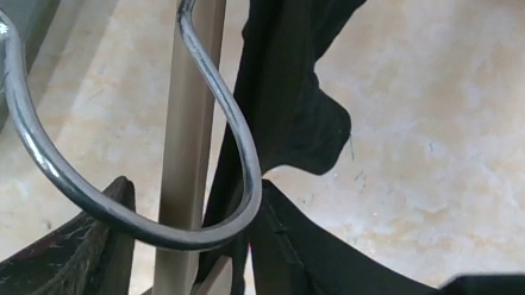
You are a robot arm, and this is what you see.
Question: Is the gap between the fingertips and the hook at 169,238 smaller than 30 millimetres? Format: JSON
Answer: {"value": false}

